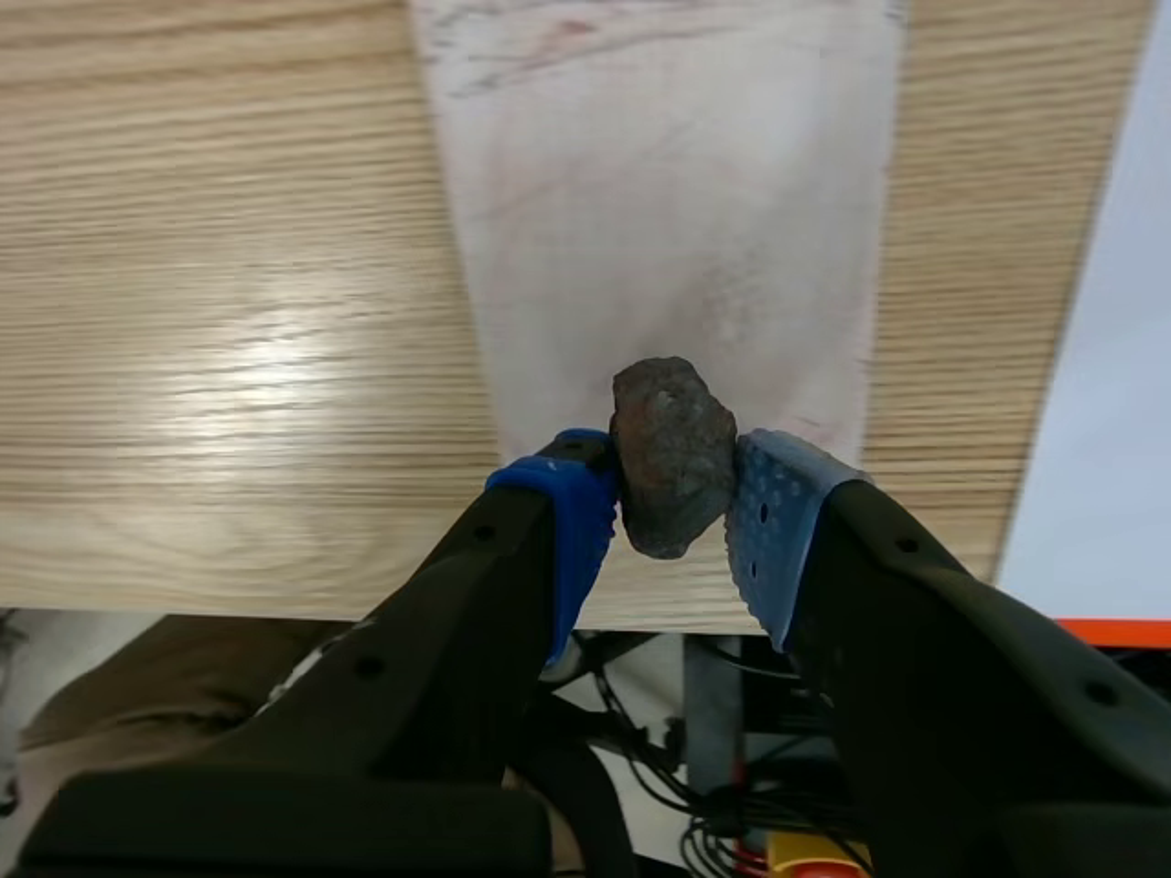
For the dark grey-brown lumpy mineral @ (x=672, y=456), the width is 0.8 inches.
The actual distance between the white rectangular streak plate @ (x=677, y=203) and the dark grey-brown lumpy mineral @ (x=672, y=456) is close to 1.7 inches.
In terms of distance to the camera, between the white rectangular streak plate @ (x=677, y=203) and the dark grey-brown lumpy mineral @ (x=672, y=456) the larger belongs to the dark grey-brown lumpy mineral.
